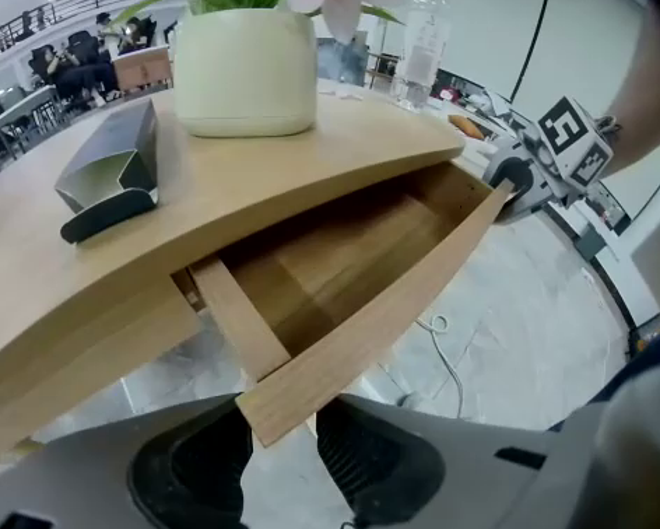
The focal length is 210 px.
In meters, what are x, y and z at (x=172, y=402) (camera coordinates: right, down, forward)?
(-0.351, 0.316, 0.333)

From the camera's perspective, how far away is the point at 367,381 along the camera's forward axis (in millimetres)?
478

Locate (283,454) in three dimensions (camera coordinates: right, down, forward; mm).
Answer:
(-80, 397, 331)

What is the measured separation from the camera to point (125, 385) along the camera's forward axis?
0.310m

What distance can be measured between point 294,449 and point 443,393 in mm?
423

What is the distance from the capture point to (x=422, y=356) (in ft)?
1.825

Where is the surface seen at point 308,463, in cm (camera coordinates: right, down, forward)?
(-2.4, 41.8, 33.1)

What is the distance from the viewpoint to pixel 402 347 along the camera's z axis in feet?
1.829

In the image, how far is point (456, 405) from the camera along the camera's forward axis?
0.494 metres

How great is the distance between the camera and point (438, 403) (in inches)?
19.06

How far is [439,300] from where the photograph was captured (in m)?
0.699

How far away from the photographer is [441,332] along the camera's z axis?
0.620 m

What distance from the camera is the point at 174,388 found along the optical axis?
1.154 feet
